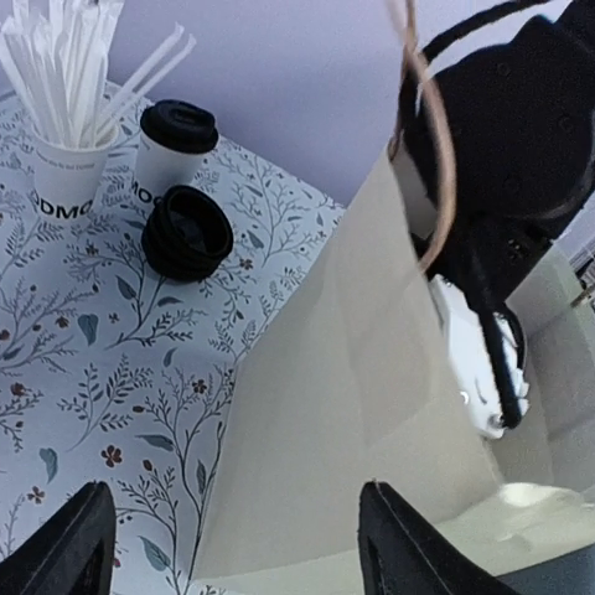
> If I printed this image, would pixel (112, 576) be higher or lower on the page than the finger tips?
lower
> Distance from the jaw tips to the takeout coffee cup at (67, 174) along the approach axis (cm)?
31.8 centimeters
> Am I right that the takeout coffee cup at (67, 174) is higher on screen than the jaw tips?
yes
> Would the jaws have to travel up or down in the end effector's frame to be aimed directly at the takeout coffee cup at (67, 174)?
up
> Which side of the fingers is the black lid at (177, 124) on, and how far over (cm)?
left 6.2 centimeters
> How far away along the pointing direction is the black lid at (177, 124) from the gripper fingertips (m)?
0.383 meters
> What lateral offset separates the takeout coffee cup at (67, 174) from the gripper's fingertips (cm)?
left 16.1 centimeters
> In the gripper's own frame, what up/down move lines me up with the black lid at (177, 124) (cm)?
up 6.6 centimeters
